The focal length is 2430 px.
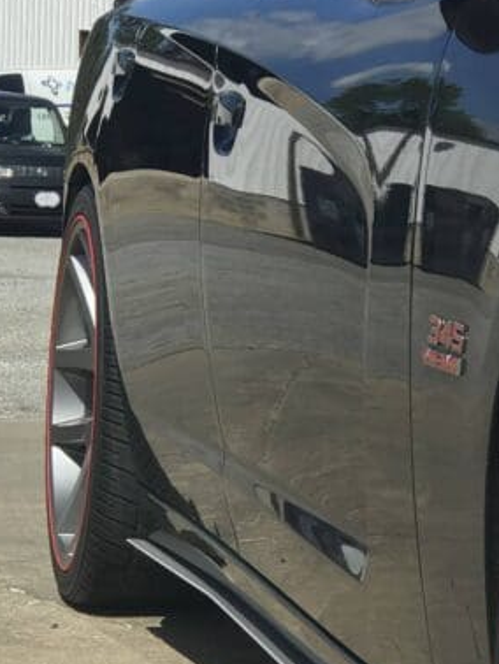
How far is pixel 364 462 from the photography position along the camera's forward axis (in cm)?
313

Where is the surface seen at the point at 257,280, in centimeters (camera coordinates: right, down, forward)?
(1, -8, 362)

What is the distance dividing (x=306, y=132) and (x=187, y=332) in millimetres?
821

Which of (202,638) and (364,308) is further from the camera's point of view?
(202,638)

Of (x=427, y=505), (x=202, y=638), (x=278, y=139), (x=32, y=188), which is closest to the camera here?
(x=427, y=505)

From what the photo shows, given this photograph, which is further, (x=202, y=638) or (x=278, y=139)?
(x=202, y=638)

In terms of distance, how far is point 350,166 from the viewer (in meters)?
3.16

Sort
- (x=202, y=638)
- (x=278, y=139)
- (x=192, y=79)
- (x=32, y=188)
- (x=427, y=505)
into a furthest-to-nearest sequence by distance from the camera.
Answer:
(x=32, y=188)
(x=202, y=638)
(x=192, y=79)
(x=278, y=139)
(x=427, y=505)

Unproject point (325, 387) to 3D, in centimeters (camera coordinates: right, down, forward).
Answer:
(10, 7, 325)

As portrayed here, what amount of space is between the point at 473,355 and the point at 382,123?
0.51 meters

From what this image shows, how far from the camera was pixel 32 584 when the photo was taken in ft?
18.6

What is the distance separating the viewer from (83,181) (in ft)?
17.2

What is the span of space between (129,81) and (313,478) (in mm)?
1582

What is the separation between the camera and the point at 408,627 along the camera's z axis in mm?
3056

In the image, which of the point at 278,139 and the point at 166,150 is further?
the point at 166,150

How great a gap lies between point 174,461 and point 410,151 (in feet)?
5.33

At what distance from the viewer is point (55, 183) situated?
24848 mm

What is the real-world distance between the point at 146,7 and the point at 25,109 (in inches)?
840

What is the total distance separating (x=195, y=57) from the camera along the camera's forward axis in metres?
4.27

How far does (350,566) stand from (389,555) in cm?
23

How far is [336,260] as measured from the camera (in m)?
3.18

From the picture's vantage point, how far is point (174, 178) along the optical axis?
4301 mm

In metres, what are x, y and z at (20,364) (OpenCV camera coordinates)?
(-1.04, 0.15, 11.07)
